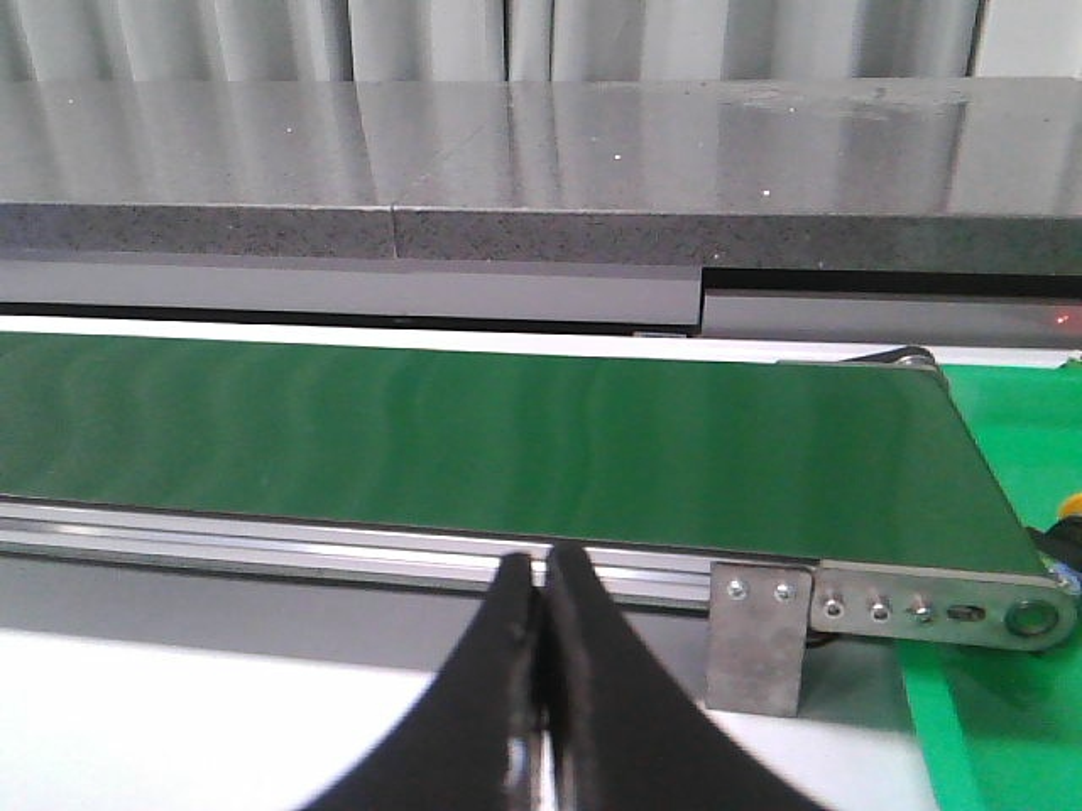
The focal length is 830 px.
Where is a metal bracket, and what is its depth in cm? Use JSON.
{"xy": [754, 634], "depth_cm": 30.0}
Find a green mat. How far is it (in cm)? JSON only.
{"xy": [998, 710], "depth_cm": 31.2}
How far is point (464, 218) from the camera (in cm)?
59.5
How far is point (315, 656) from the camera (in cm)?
35.2
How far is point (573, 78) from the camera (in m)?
1.20
